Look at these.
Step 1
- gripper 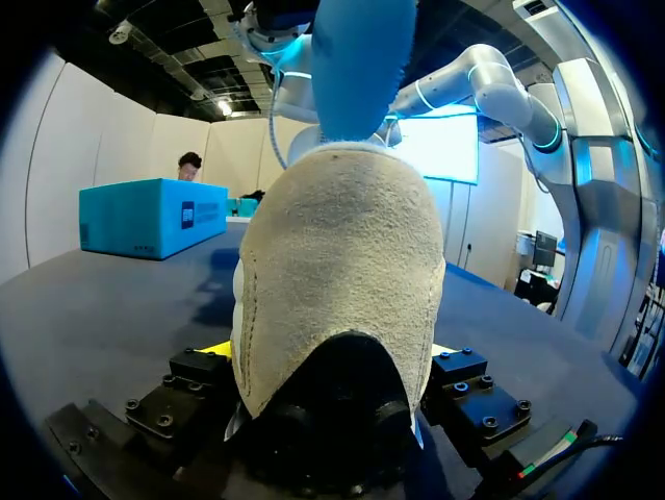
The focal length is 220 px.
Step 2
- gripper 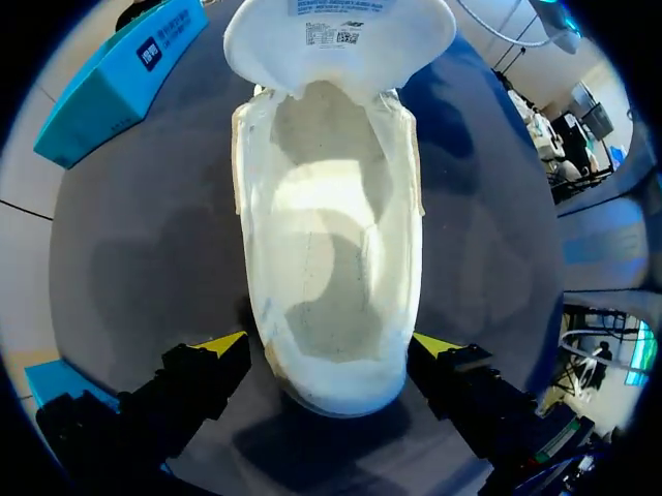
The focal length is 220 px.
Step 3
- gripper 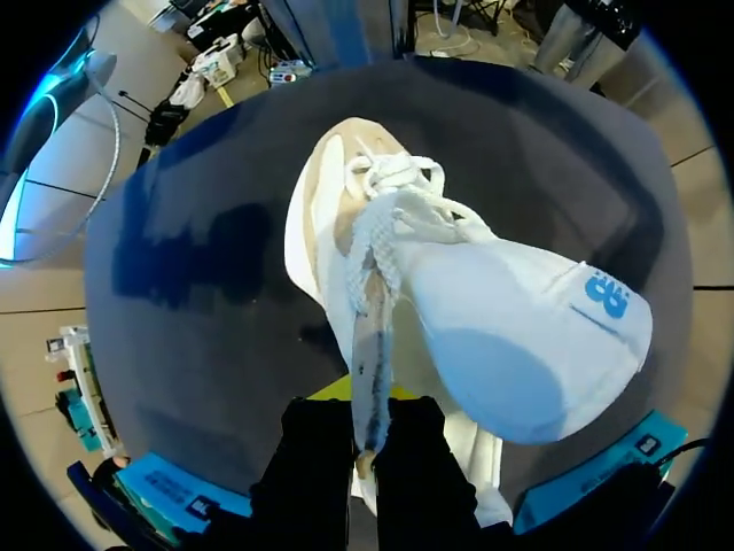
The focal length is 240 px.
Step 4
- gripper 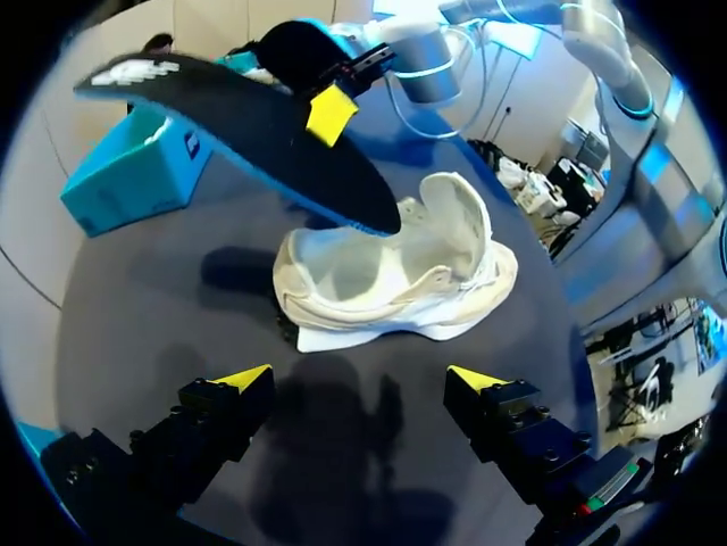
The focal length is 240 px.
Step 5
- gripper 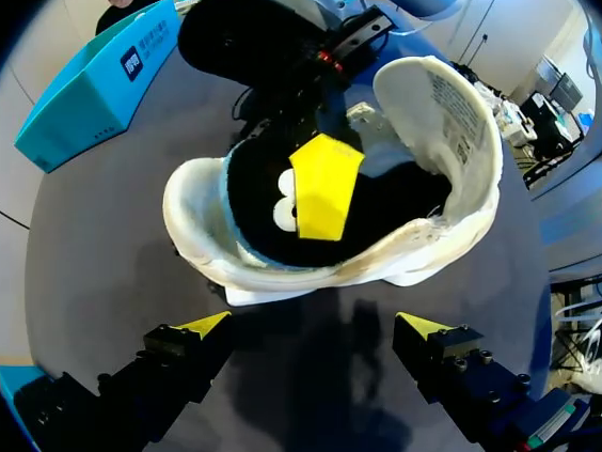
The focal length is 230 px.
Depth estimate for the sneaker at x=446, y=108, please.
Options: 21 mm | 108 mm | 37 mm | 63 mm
63 mm
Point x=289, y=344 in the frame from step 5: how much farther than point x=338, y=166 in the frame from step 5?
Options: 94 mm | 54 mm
94 mm
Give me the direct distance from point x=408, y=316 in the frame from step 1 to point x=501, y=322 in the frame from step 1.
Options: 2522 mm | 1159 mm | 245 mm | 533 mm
245 mm
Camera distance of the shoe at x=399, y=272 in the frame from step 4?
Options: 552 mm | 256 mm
256 mm
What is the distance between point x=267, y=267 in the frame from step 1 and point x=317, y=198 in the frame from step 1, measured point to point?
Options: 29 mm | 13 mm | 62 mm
29 mm
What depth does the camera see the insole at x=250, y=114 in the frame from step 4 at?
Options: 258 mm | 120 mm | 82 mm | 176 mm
82 mm
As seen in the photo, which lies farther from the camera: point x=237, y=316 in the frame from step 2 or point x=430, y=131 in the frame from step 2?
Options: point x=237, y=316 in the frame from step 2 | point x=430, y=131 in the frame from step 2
point x=430, y=131 in the frame from step 2
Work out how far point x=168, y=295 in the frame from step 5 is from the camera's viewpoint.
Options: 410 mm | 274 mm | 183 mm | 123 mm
183 mm
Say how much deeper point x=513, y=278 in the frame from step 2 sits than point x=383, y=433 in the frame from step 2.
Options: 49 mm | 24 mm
24 mm
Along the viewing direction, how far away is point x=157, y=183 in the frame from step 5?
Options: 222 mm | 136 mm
222 mm
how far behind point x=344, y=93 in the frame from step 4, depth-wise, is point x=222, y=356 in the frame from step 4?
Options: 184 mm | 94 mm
94 mm
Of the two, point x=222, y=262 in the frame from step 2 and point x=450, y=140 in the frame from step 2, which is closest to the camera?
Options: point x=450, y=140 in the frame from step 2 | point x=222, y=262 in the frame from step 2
point x=222, y=262 in the frame from step 2
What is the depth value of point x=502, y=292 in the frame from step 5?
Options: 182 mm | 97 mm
182 mm
